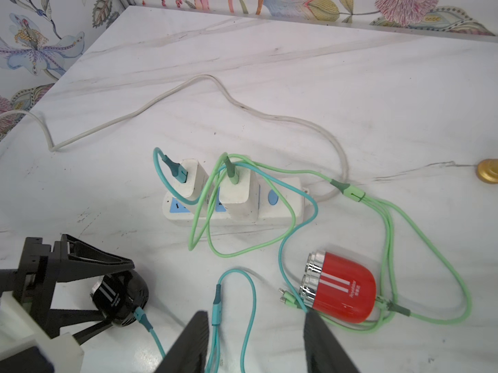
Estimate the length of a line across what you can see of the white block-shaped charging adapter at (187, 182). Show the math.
Real size ≈ 3.7 cm
Opposite edges: (180, 194), (199, 164)
Size in pixels = √((199 − 180)² + (194 − 164)²) = 36 px
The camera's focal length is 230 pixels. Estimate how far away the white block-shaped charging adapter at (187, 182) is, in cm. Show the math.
Distance = focal length × real size ÷ size in pixels = 230 × 3.7 ÷ 36 = 23.6 cm
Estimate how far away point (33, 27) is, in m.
0.526
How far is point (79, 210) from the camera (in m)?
0.383
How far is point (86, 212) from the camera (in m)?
0.378
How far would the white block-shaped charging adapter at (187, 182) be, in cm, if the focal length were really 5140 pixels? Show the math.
Distance = focal length × real size ÷ size in pixels = 5140 × 3.7 ÷ 36 = 528.3 cm
